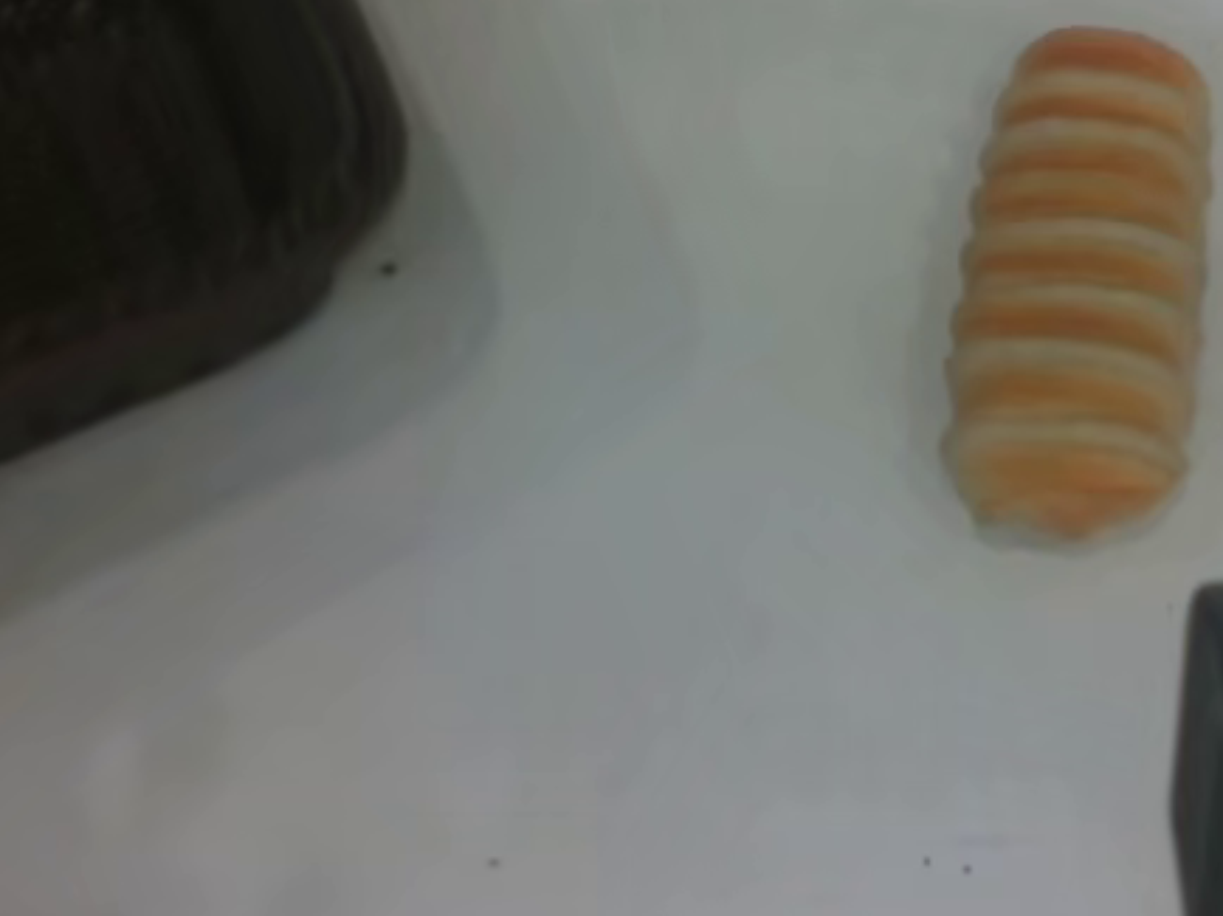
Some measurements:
<question>From this photo, how wide is the bread seen at (1075, 322)? Round it. Tell me briefly.</question>
<answer>0.06 m, roughly.</answer>
<question>What's the end-to-end length of the bread seen at (1075, 322)? Round it. Tell me briefly.</question>
<answer>About 0.14 m, I think.</answer>
<question>distance the bread seen at (1075, 322) and the basket seen at (142, 125)
Round it. Tell me briefly.</question>
<answer>Best guess: 0.27 m.</answer>
